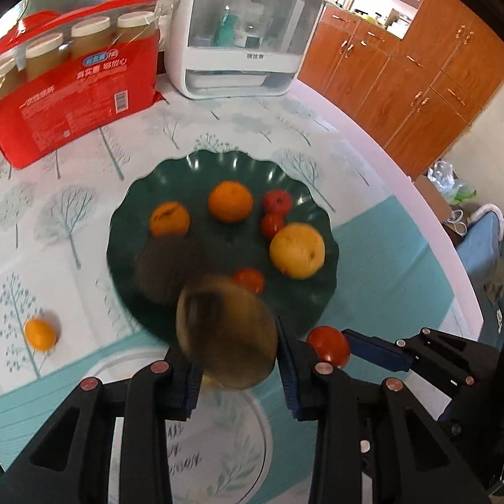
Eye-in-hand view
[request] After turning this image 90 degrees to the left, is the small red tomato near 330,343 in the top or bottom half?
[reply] Top.
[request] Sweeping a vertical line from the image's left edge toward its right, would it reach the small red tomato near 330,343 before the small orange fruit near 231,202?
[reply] No.
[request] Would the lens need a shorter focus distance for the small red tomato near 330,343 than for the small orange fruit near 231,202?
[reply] Yes.
